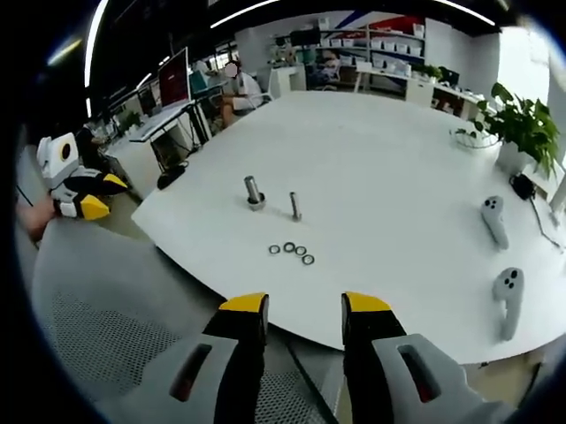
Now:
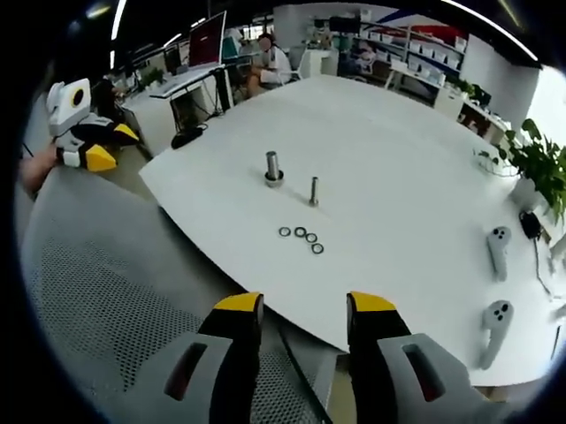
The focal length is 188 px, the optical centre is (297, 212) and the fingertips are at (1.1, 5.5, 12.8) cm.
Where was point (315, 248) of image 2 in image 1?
[306, 260]
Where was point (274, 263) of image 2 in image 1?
[269, 281]
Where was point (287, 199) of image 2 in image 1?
[273, 218]
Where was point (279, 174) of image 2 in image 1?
[261, 196]
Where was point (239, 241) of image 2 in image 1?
[233, 266]
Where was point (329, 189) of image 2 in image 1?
[310, 200]
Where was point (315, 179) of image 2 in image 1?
[292, 194]
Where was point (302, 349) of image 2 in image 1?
[310, 358]
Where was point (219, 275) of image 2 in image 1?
[220, 300]
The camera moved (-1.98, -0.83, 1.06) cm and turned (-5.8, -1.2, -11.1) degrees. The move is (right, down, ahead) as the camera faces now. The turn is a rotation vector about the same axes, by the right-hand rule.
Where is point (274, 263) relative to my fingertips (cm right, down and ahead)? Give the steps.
In image 1: (269, 281)
Lens distortion: too large to triangulate
Depth ~ 26.0 cm
Right of the camera ~ -3.3 cm
Down from the camera ~ 7.3 cm
Offset = (right, down, depth) - fingertips = (-3.3, 7.3, 26.0) - (1.1, 5.5, 12.8) = (-4.4, 1.8, 13.2) cm
Would the fingertips close on that exact spot? no
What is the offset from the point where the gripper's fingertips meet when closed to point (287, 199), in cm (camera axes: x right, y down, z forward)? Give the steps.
In image 1: (273, 218)
Lens distortion: small
Without the rotation = (273, 218) rotated by (5.8, 1.2, 11.1) degrees = (278, 195)
Parallax in x = 278 - 287 = -9 px, too small to triangulate
Depth ~ 33.1 cm
Right of the camera = (x - centre x) * depth / focal length = (287 - 297) * 33.1 / 188 = -1.8 cm
Down from the camera = (y - centre y) * depth / focal length = (199 - 212) * 33.1 / 188 = -2.3 cm
Offset = (right, down, depth) - fingertips = (-1.8, -2.3, 33.1) - (1.1, 5.5, 12.8) = (-2.9, -7.8, 20.3) cm
Would the fingertips close on that exact spot? no
